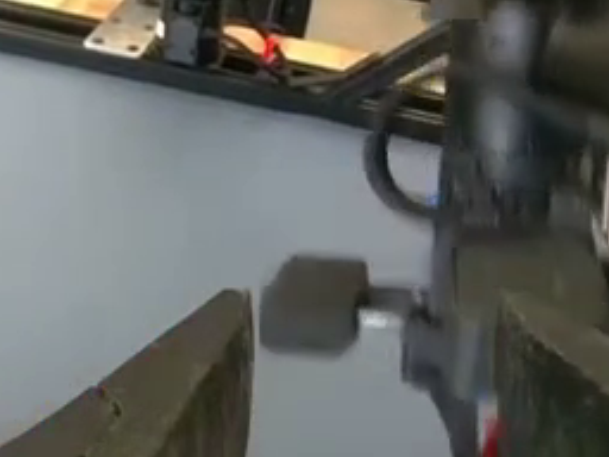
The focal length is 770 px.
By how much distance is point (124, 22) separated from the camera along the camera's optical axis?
2.380ft

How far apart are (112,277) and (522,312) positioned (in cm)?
39.2

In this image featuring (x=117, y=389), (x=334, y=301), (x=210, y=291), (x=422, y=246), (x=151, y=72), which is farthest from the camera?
(x=151, y=72)

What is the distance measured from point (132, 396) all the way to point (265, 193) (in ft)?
1.65

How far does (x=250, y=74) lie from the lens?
2.308ft

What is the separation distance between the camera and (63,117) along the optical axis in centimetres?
60.3

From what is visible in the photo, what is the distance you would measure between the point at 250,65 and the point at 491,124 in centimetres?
49.1

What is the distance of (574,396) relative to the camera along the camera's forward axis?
0.08 meters

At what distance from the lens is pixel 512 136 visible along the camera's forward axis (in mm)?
249

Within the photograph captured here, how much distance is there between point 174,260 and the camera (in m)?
0.49

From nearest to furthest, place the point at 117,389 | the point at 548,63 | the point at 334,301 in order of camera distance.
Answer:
the point at 117,389
the point at 548,63
the point at 334,301

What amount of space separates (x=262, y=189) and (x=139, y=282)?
0.15m

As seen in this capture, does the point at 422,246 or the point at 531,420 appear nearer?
the point at 531,420

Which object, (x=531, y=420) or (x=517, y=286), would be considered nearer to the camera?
(x=531, y=420)

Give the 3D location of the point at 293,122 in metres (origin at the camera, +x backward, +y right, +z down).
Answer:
(-0.679, -0.009, -0.094)

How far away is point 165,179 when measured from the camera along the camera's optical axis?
56.0 centimetres

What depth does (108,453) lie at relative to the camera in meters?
0.06

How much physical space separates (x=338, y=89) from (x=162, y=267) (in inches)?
11.37

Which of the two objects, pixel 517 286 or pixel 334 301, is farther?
pixel 334 301

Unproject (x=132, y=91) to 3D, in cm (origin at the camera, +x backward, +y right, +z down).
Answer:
(-66.1, -14.9, -11.9)

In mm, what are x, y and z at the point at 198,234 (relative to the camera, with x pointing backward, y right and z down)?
(-517, -71, 4)

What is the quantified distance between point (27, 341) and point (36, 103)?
0.27m

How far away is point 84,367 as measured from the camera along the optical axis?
40.0 centimetres
